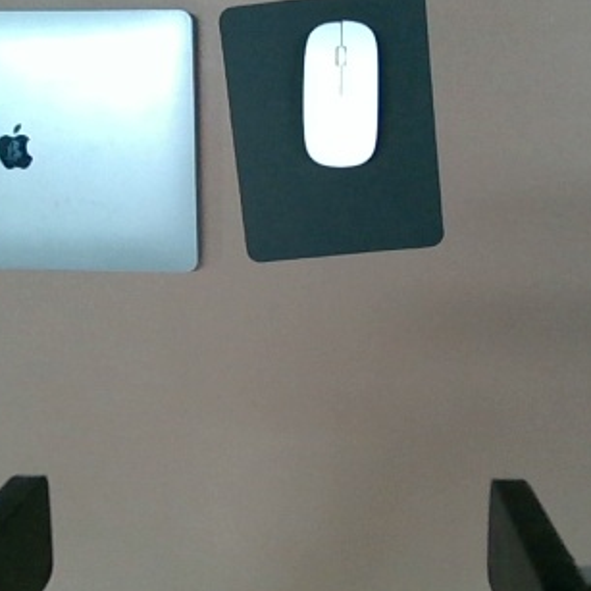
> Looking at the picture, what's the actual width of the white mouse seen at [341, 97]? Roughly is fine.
6 cm
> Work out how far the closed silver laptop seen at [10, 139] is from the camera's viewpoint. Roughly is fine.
61 cm
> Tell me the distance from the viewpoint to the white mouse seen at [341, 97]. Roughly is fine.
58 cm
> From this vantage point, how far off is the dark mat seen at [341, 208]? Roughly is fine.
62 cm
